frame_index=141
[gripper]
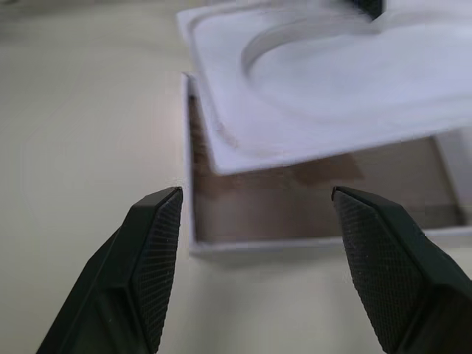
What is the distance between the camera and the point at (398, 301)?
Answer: Close to 6.4 cm.
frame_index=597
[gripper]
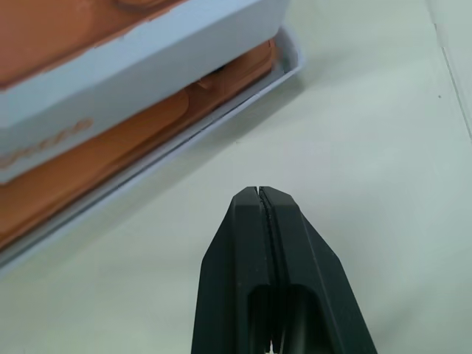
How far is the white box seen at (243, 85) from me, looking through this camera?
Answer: 14.3 cm.
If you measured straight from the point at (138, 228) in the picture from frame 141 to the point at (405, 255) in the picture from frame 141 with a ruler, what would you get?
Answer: The distance is about 6.0 cm.
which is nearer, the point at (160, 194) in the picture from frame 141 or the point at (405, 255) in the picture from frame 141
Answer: The point at (405, 255) in the picture from frame 141.
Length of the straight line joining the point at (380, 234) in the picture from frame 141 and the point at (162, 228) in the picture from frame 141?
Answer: Straight line: 5.5 cm.
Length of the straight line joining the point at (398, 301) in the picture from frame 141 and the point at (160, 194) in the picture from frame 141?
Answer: It's about 6.9 cm.
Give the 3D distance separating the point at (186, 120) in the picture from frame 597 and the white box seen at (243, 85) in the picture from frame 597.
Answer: Estimated: 3.3 cm.
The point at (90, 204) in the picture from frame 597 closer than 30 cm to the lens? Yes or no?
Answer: Yes
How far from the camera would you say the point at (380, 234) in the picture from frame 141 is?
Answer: 7.1 cm.
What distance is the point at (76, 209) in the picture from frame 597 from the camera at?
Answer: Its depth is about 13.3 cm.
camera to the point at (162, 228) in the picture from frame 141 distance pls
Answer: Depth: 7.7 cm.
